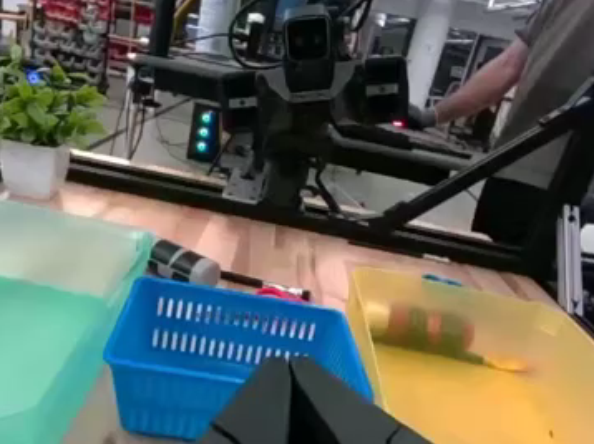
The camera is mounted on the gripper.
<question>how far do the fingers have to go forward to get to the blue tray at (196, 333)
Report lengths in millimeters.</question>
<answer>263 millimeters</answer>
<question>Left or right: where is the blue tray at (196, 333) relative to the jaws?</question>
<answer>left</answer>
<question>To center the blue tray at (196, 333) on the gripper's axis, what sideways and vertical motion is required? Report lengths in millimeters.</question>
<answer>43 millimeters left, 114 millimeters down</answer>
